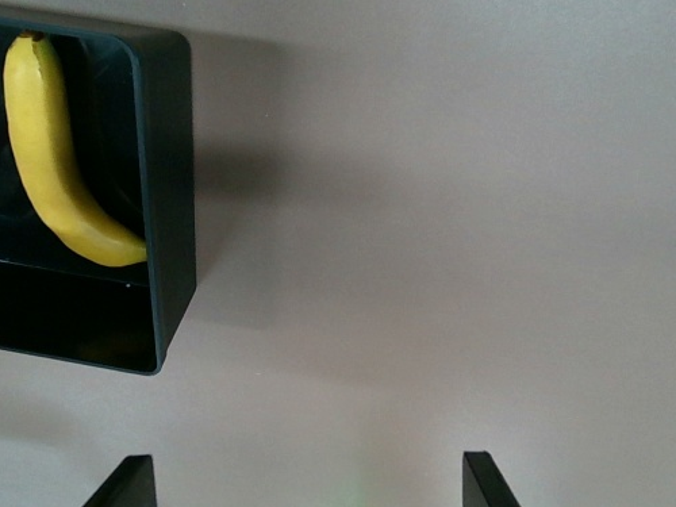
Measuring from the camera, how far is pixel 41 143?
38.6 cm

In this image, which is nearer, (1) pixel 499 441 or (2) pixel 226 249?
(2) pixel 226 249

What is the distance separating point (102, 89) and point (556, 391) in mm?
462

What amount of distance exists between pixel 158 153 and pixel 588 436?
45.9cm

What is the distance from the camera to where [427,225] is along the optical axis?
415mm

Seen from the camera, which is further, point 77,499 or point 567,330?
point 77,499

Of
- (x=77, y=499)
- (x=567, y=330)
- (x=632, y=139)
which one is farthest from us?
(x=77, y=499)

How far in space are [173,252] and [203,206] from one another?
0.059 metres

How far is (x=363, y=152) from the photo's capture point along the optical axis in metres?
0.395

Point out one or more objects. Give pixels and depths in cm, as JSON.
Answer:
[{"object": "box", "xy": [172, 189], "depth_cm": 37.2}]

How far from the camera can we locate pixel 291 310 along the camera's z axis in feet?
1.548

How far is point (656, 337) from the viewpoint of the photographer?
0.434 meters

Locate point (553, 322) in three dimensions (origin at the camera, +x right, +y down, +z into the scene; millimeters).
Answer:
(184, 59, 441)

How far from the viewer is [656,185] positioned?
37.6cm

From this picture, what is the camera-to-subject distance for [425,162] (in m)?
0.392

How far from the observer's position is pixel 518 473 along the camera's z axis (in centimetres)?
53.2

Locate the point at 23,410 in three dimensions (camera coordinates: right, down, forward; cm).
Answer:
(-35.8, 17.9, 58.8)

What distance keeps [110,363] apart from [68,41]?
0.240 metres
